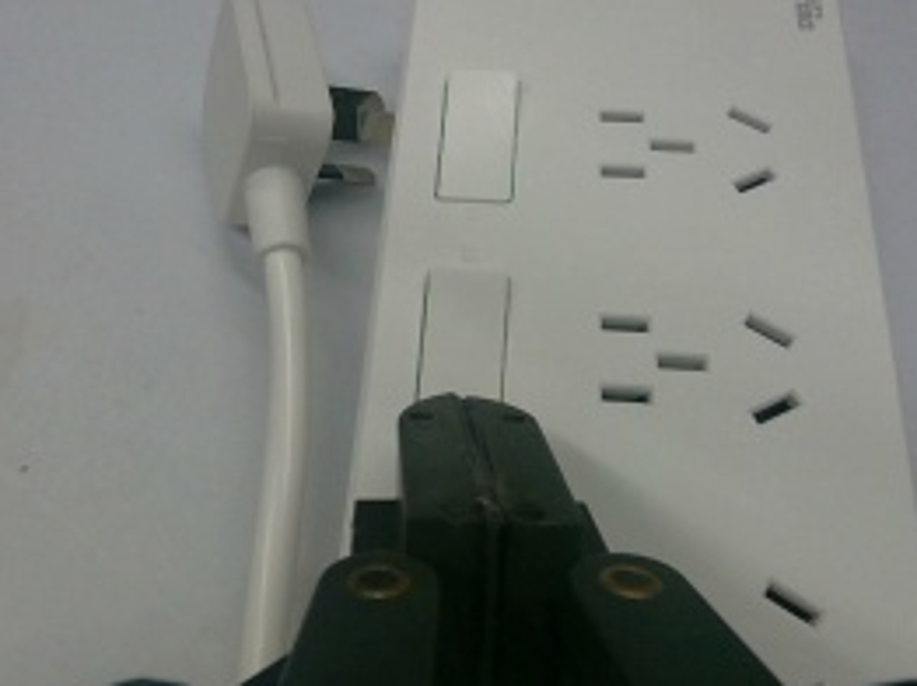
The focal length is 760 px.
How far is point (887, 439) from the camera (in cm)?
11.6
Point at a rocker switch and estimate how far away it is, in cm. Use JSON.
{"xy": [463, 341], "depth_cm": 12.5}
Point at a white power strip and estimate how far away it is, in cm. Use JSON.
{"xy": [684, 260], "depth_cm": 12.9}
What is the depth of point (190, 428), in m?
0.150
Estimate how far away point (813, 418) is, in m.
0.118
